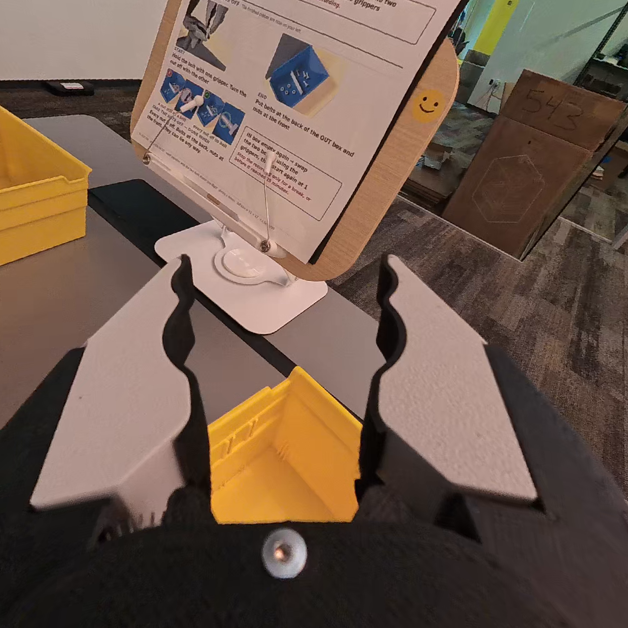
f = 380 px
Ranking the instruction board seen at [302, 30] and point [222, 434] by depth, the farther comes out as the instruction board seen at [302, 30].
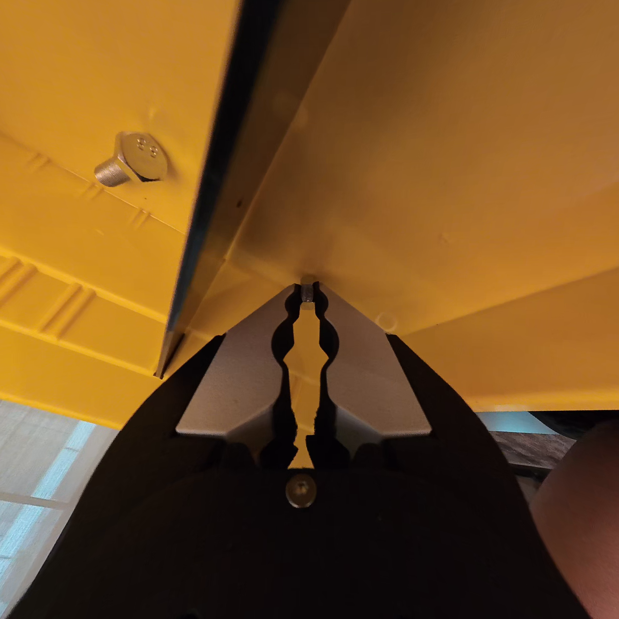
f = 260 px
Ranking point [68, 231] and point [41, 81] by depth, the farther comes out as point [68, 231].
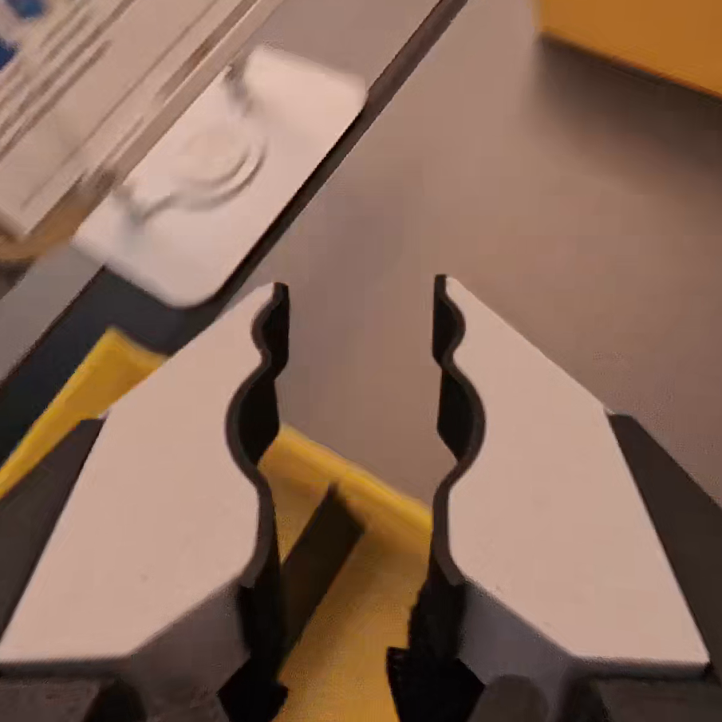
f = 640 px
Ranking the yellow bin seen at [329, 631] and point [558, 233] by depth, the farther comes out as point [558, 233].
